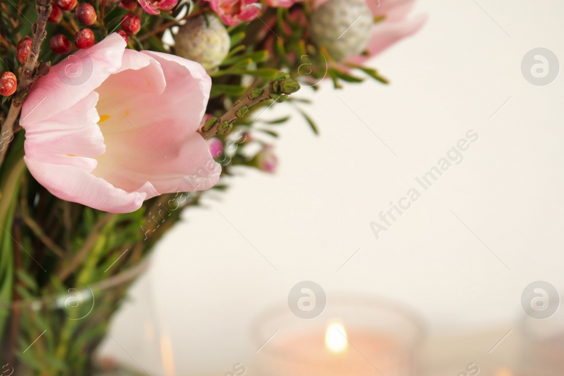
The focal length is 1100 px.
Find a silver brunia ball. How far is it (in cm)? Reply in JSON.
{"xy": [342, 27], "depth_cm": 35.0}
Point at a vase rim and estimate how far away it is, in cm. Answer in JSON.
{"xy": [21, 305], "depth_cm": 38.7}
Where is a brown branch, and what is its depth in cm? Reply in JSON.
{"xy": [2, 151], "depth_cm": 31.7}
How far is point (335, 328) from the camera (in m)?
0.580
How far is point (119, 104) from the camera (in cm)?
33.0
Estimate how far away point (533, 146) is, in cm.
72.1
